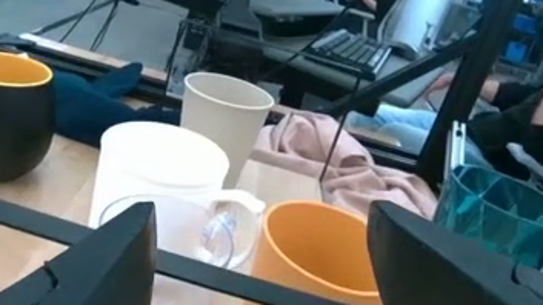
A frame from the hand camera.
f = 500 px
Check whether the cup at (x=240, y=111) sits less than 17 cm away from the jaw tips. Yes or no?
=> no
